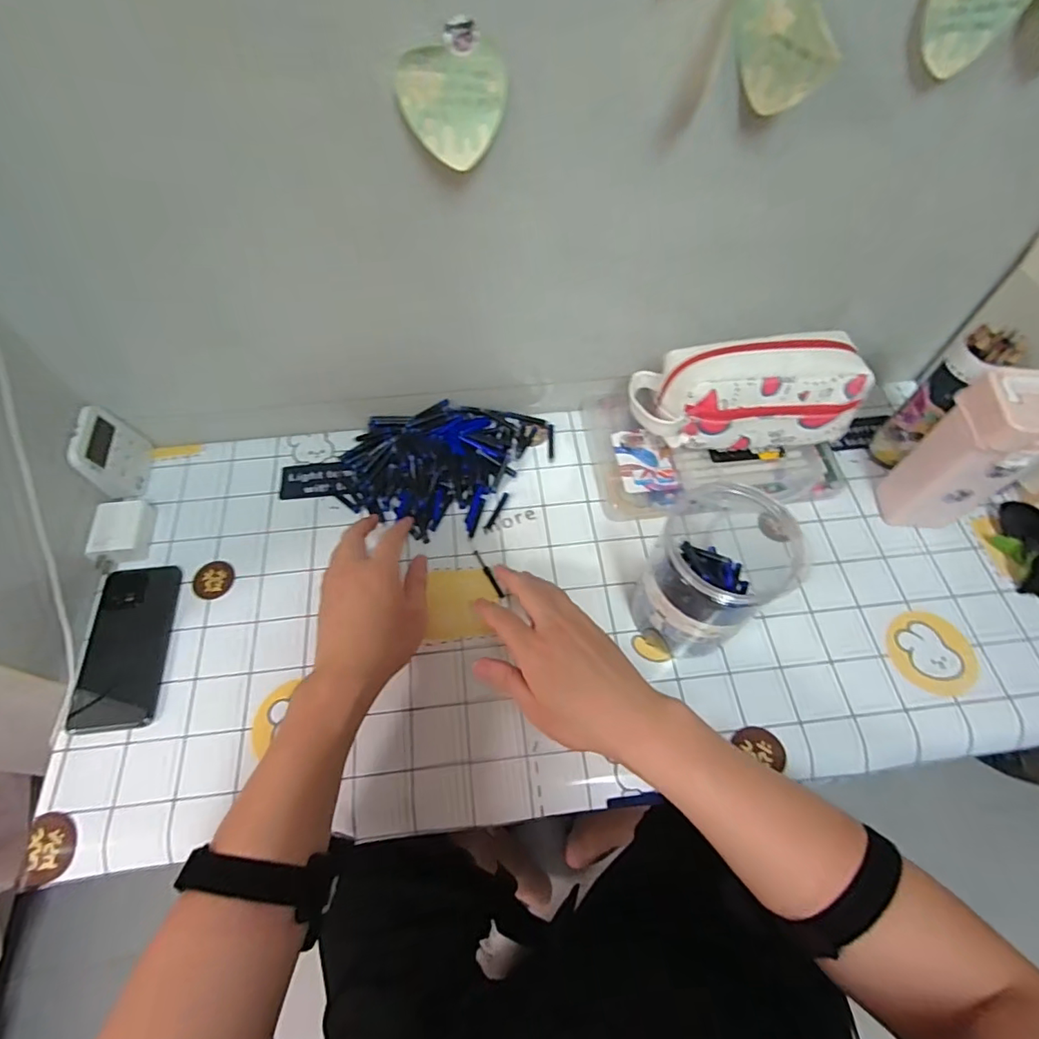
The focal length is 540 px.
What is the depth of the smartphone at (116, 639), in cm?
49.5
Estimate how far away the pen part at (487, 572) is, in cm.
54.3
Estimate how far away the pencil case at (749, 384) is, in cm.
52.5
